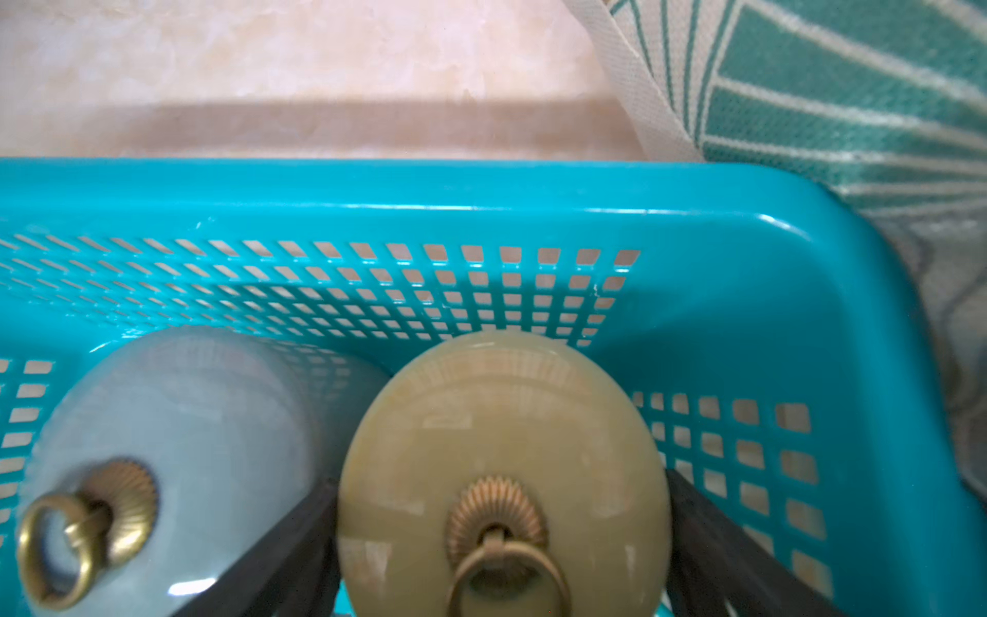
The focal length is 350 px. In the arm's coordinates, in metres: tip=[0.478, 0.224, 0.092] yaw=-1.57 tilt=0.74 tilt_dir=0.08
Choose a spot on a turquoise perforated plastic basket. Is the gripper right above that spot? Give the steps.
Turquoise perforated plastic basket: at (481, 197)
Spot straight below the gripper: (496, 501)
Offset right in the image: about -0.003 m
Offset up in the image: about 0.071 m
Image right, in the arm's axes = (cos(yaw), sin(yaw)) = (cos(-1.57), sin(-1.57)) = (0.001, -1.000)
Image up, in the arm's axes = (-sin(yaw), cos(yaw)) = (1.000, 0.001)
Move = offset right * image right + offset up * image up = -0.003 * (0.001, -1.000) + 0.071 * (1.000, 0.001) = (0.071, 0.003) m
Target = tip + move = (0.478, 0.224) + (0.071, 0.003) = (0.549, 0.227) m
Length of the move = sqrt(0.071^2 + 0.003^2) = 0.071 m
Lined up (within 0.02 m)? 0.071 >= 0.02, so no
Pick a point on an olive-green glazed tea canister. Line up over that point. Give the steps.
Olive-green glazed tea canister: at (503, 428)
Spot straight below the gripper: (496, 501)
Offset right in the image: about 0.003 m
Offset up in the image: about 0.019 m
Image right, in the arm's axes = (cos(yaw), sin(yaw)) = (cos(-1.57), sin(-1.57)) = (0.001, -1.000)
Image up, in the arm's axes = (-sin(yaw), cos(yaw)) = (1.000, 0.001)
Move = offset right * image right + offset up * image up = 0.003 * (0.001, -1.000) + 0.019 * (1.000, 0.001) = (0.019, -0.003) m
Target = tip + move = (0.478, 0.224) + (0.019, -0.003) = (0.497, 0.221) m
Length of the move = sqrt(0.019^2 + (-0.003)^2) = 0.019 m
Lined up to begin with (within 0.02 m)? 0.019 < 0.02, so yes
